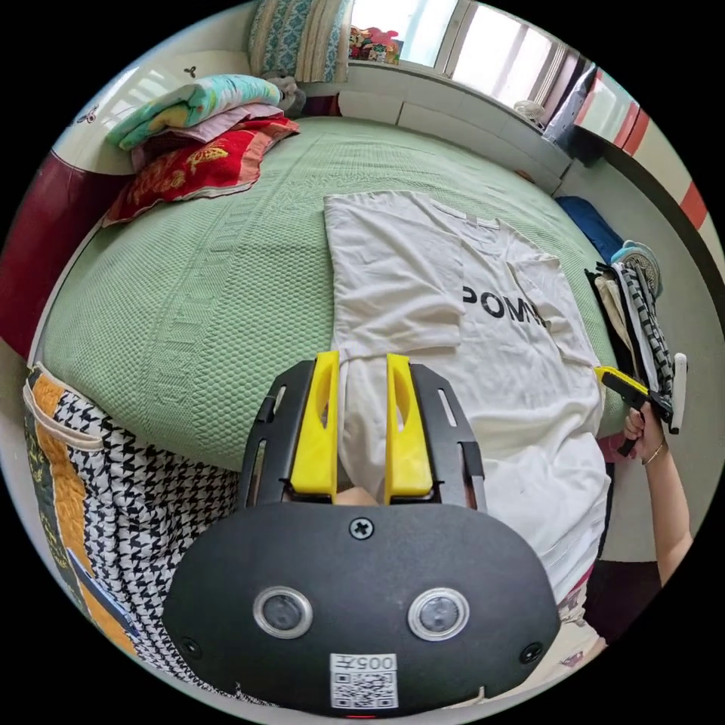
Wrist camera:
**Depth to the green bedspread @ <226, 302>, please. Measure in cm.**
22.9 cm

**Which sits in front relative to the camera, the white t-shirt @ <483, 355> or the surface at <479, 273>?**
The white t-shirt @ <483, 355>

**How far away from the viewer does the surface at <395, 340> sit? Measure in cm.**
24.5 cm

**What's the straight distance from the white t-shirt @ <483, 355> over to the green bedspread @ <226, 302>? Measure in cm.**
34.9 cm

